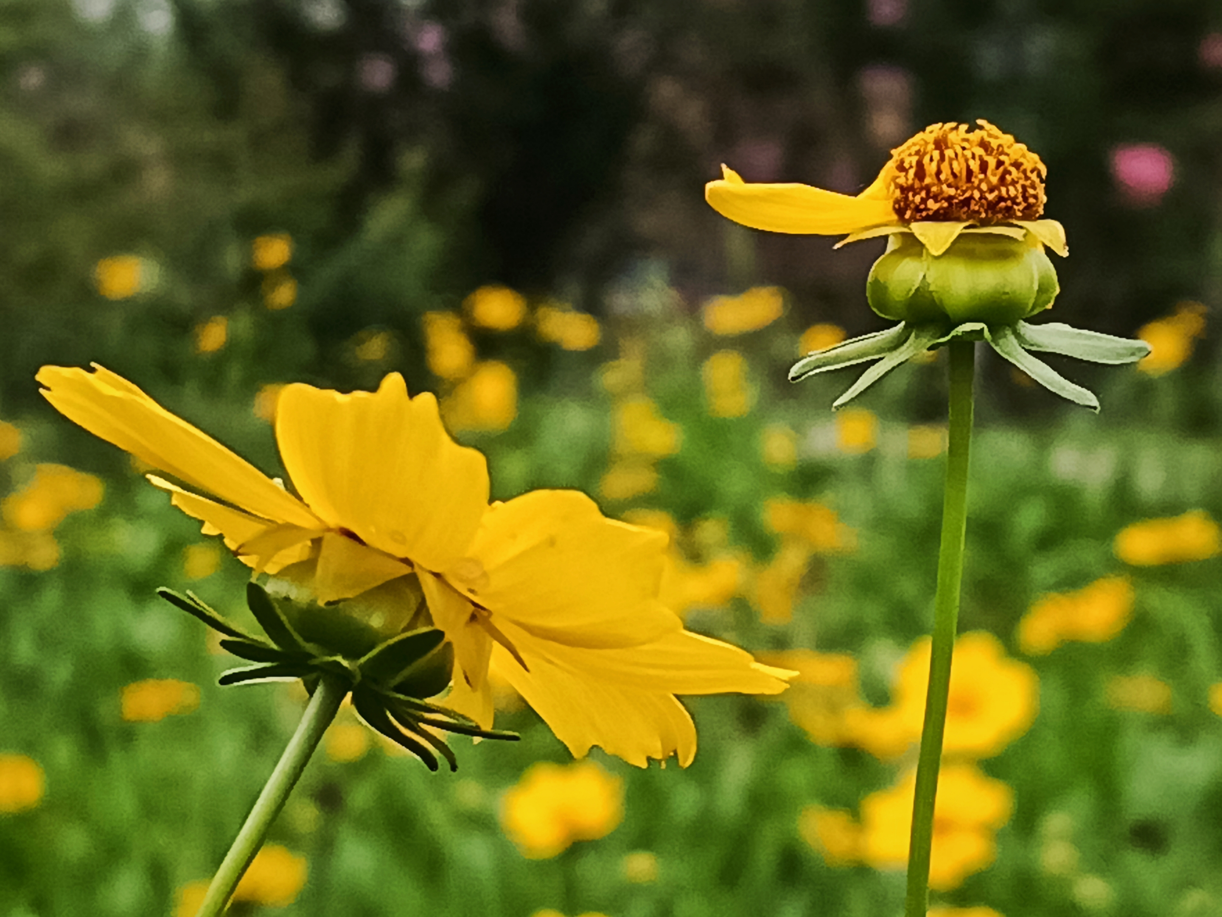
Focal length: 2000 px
(1) Which would need a longer box to fit in, the green leaf at pixel column 1080, row 342 or the yellow flower at pixel column 453, row 544?
Solution: The yellow flower.
(2) How far apart, point to point, are the green leaf at pixel column 1080, row 342 and the flower disc florets at pixel column 965, row 176? (in meters)
Solution: Roughly 0.025 m.
(3) The green flower bud at pixel column 963, row 281 — how long is it? (in meters)
Solution: Roughly 0.015 m.
(4) What is the maximum extent of the flower disc florets? (in meters)
Solution: Roughly 0.014 m.
(5) how long is the thing, the yellow petal at pixel column 165, row 440
(in meters)
Solution: Roughly 0.022 m.
